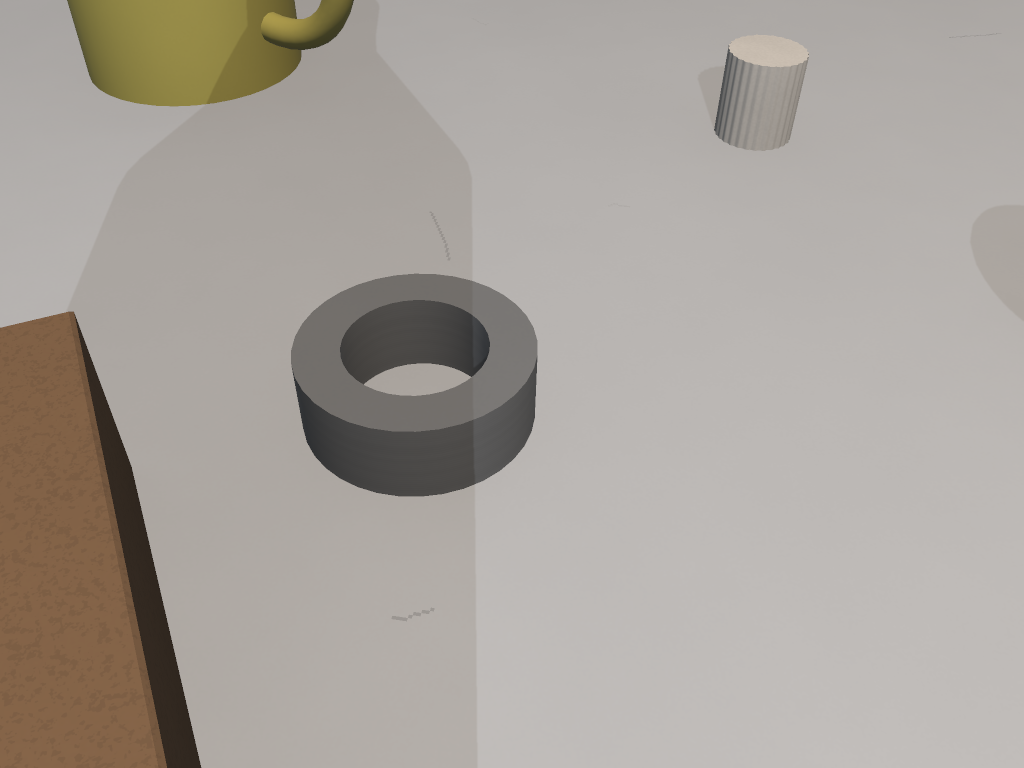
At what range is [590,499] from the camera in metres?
0.196

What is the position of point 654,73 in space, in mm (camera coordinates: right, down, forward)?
(53, -115, 351)

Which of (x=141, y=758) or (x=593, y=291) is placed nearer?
(x=141, y=758)

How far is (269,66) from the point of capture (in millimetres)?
334

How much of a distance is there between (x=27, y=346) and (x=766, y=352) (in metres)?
0.162

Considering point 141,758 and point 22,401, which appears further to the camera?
point 22,401

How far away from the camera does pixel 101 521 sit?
5.32 inches

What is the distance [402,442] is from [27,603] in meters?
0.076

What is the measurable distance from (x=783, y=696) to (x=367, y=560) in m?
0.080

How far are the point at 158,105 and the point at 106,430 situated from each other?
0.198 m

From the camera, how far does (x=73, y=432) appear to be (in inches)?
5.83

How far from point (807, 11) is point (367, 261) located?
0.249 m

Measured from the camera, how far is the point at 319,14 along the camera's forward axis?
0.309 m

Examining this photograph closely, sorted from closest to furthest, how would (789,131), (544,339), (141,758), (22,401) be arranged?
(141,758), (22,401), (544,339), (789,131)

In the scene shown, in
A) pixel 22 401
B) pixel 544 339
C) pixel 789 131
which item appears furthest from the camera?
pixel 789 131

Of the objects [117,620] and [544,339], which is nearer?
[117,620]

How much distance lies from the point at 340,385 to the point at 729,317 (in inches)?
4.13

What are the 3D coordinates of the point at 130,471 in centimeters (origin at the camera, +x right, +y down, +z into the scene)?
(-7.8, 1.8, 19.2)

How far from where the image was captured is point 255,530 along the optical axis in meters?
0.189

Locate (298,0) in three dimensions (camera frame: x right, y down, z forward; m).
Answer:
(-0.090, -0.162, 0.400)

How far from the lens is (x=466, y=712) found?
0.160 m

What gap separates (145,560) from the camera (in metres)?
0.164

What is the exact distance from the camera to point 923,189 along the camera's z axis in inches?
11.48
